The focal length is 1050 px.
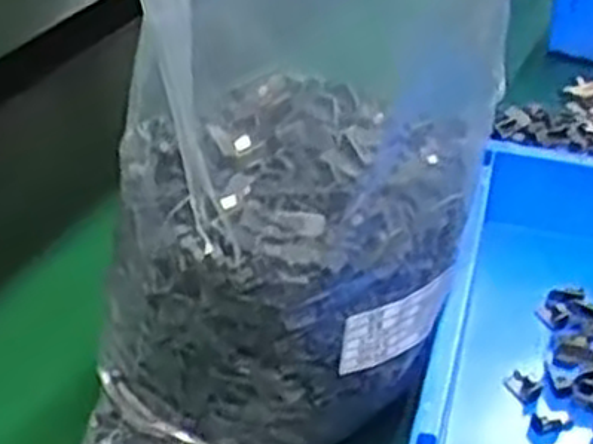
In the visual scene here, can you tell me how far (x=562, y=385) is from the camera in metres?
0.549

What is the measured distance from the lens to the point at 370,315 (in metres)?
0.450

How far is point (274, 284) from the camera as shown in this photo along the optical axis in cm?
41.7

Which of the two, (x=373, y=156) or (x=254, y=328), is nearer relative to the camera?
(x=254, y=328)

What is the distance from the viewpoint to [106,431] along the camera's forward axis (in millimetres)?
508

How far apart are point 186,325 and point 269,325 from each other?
0.040 m

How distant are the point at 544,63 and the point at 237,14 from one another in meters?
0.445

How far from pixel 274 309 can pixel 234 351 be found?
0.037 meters

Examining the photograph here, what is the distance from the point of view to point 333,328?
0.444m

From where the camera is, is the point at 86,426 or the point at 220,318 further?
the point at 86,426

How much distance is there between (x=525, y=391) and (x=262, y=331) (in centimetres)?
18.5

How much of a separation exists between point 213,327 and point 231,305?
0.066 feet

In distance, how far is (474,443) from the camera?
527mm

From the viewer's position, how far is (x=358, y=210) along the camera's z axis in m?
0.463

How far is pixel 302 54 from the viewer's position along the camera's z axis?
0.541 meters

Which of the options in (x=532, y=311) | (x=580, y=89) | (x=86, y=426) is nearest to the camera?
(x=86, y=426)

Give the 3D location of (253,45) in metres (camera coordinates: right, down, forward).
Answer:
(-0.022, -0.093, 0.559)

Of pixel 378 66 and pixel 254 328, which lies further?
pixel 378 66

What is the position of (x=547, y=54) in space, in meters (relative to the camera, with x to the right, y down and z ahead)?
(0.228, -0.153, 0.941)

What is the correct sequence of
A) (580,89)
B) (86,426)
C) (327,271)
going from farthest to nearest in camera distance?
(580,89)
(86,426)
(327,271)

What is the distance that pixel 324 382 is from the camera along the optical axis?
0.460 m

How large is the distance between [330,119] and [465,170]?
70mm

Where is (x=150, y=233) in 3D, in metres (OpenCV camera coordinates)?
(-0.061, 0.005, 0.449)
